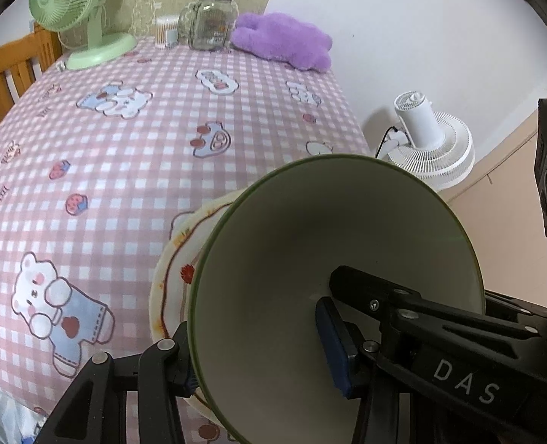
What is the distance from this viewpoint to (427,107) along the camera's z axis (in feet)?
1.439

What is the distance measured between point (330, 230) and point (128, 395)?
0.666ft

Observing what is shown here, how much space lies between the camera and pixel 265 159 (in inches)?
10.92

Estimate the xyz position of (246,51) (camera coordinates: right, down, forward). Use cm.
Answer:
(-5.8, -38.6, 42.2)

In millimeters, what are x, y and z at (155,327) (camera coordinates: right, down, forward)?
(-77, 68, 128)

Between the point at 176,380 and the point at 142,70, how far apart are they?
0.452 meters

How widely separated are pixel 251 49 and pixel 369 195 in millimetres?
472

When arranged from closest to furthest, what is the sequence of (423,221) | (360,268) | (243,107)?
(423,221)
(360,268)
(243,107)

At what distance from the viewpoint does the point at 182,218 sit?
21.2 cm

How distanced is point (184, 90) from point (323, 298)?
34.5 centimetres

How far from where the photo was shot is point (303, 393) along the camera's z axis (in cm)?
8.9

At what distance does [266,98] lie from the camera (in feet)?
1.123

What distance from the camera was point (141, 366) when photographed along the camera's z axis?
5.6cm

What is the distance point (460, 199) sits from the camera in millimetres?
853

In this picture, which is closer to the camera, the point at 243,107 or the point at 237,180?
the point at 237,180

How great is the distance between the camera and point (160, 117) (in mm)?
262

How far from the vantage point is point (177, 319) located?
131mm

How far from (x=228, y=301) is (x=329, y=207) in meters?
0.062

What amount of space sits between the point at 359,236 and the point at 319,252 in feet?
0.077

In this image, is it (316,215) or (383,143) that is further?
(383,143)

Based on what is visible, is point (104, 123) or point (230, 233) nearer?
point (230, 233)

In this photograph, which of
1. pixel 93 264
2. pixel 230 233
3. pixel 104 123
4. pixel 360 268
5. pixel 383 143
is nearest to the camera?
pixel 230 233

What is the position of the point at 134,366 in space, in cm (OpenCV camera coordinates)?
(-5.0, 5.1, 6.0)
